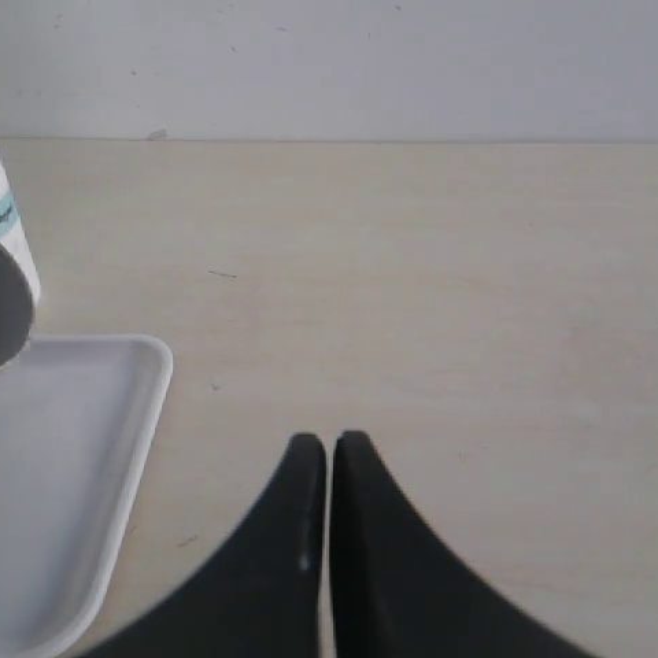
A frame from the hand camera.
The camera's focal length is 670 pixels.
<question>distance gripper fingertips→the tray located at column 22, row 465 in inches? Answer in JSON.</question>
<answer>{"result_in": 10.7}</answer>
